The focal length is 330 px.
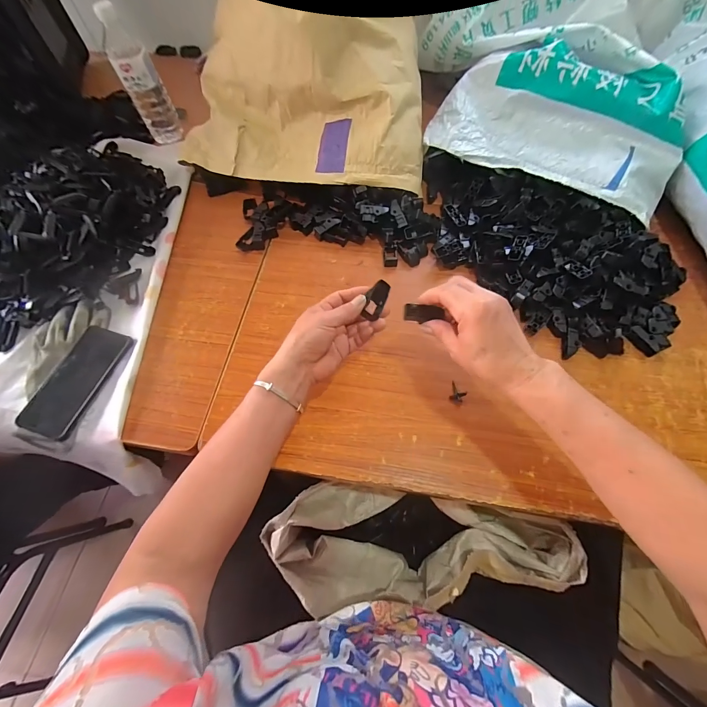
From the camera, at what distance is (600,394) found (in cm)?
45.4

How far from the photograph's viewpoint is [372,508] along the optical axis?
48.2 cm

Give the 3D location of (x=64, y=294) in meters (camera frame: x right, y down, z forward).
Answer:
(-0.455, -0.093, 0.523)

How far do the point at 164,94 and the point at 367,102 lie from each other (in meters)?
0.428

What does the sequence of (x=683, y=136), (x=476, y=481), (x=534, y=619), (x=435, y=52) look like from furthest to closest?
(x=435, y=52) → (x=683, y=136) → (x=534, y=619) → (x=476, y=481)

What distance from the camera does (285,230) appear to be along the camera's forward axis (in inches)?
23.44

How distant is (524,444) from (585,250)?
0.306 m

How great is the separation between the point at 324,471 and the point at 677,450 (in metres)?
0.442

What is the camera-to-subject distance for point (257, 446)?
343mm

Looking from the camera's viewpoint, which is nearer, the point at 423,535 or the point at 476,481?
the point at 476,481

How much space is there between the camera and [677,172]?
1.770 feet

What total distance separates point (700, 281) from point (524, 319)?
0.963 feet

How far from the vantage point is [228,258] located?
0.570m

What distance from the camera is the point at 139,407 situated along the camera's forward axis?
17.97 inches

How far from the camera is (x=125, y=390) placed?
1.530ft

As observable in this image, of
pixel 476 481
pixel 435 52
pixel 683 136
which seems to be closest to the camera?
pixel 476 481

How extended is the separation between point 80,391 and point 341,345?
0.368 metres

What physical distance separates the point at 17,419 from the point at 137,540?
0.298m

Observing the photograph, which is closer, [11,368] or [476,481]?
[476,481]

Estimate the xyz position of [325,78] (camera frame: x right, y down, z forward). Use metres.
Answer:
(-0.045, -0.431, 0.527)

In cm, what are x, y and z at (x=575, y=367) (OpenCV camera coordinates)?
(31.2, 2.0, 47.1)

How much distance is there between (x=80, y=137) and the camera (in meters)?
0.709

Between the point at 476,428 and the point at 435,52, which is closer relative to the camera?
the point at 476,428
